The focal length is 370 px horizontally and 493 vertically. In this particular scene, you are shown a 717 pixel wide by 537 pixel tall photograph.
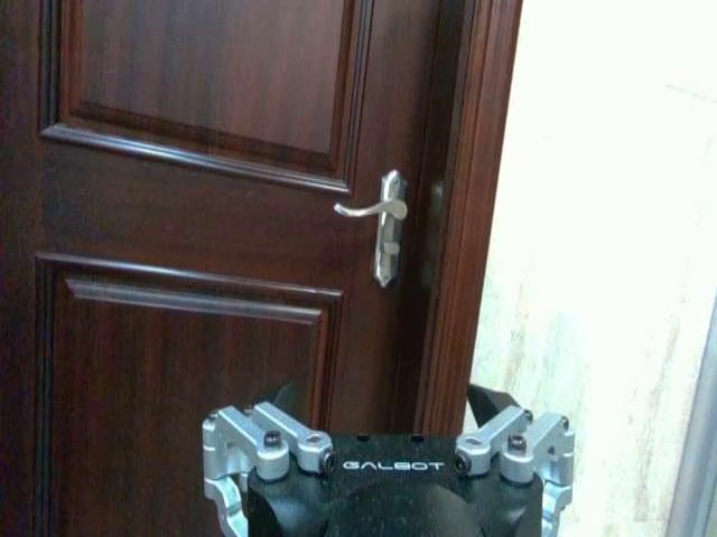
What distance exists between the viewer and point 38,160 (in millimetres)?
508

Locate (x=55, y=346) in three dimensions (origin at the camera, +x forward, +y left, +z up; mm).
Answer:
(541, 467, -85)

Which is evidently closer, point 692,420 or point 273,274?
point 273,274

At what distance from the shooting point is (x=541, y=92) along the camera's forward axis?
58.2cm

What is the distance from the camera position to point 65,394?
55.2 centimetres

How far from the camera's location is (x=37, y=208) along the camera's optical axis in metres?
0.515

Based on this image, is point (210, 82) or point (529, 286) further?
point (529, 286)

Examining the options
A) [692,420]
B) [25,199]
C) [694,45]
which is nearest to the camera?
[25,199]

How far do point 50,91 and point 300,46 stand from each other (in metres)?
0.349

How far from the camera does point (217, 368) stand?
1.949ft

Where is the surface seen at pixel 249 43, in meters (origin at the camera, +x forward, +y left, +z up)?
(0.547, 0.177, 0.256)

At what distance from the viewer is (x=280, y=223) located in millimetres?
588

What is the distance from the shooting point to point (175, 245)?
55.8cm

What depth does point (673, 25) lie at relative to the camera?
619 millimetres

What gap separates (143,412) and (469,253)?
1.789ft

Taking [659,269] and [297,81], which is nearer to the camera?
[297,81]

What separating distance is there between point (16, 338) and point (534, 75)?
83.6 centimetres

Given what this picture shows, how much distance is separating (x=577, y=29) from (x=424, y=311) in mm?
415

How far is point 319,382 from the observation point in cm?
63.4

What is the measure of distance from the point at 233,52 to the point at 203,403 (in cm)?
41.7

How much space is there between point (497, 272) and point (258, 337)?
1.316 ft

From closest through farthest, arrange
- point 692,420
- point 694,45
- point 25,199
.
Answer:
point 25,199
point 694,45
point 692,420

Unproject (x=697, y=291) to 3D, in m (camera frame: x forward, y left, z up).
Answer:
(0.689, -0.616, -0.030)
